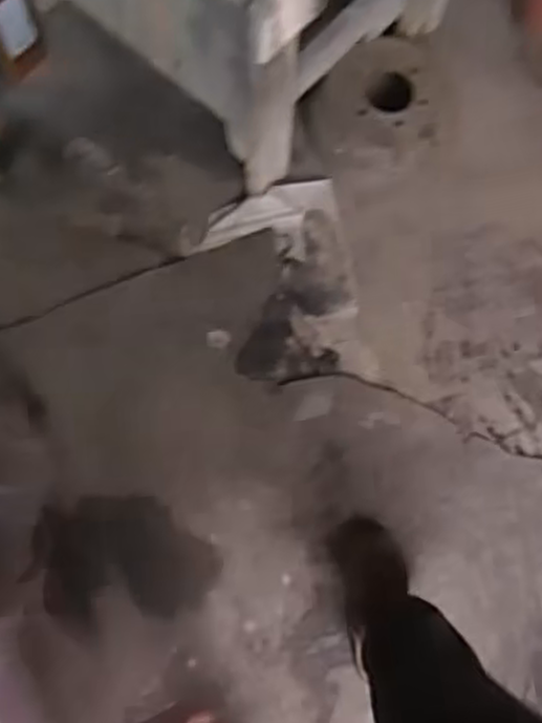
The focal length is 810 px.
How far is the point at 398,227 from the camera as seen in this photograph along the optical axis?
155.2 cm

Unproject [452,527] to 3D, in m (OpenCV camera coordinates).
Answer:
(0.317, 0.289, 1.376)

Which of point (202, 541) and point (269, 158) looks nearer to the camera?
point (202, 541)

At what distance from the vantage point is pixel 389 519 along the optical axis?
4.527 feet

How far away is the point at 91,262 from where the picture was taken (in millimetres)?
1567

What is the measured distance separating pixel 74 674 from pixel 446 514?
680 mm

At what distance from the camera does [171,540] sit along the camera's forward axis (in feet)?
4.602

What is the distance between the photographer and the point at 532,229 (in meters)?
1.634

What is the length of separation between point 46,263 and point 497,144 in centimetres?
91.1

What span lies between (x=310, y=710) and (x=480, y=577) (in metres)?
0.371

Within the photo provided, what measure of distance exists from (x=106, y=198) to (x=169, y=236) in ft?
0.478

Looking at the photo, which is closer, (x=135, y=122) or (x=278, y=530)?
(x=278, y=530)

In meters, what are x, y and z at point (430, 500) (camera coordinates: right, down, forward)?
(0.278, 0.242, 1.381)

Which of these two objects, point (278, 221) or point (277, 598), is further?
point (278, 221)

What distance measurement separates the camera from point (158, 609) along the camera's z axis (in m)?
1.358

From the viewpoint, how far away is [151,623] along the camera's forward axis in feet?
4.417

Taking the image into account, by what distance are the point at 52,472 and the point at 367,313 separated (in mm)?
643

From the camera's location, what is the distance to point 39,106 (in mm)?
1639

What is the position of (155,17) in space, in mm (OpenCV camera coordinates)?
(-186, -552, 1397)

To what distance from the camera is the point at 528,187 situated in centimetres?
163.8

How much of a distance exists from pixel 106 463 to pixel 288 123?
68.6 centimetres
